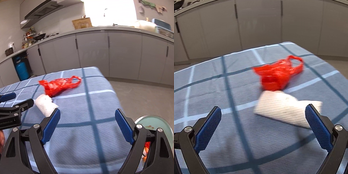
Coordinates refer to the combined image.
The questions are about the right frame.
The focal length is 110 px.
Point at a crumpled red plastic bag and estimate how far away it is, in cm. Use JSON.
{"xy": [278, 73], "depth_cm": 20.3}
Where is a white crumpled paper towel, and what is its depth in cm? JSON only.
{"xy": [285, 110], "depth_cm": 16.1}
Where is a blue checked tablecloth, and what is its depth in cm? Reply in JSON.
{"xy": [210, 94], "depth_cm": 21.6}
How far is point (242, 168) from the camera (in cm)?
10.9
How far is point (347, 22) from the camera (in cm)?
82.4
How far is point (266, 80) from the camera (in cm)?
20.2
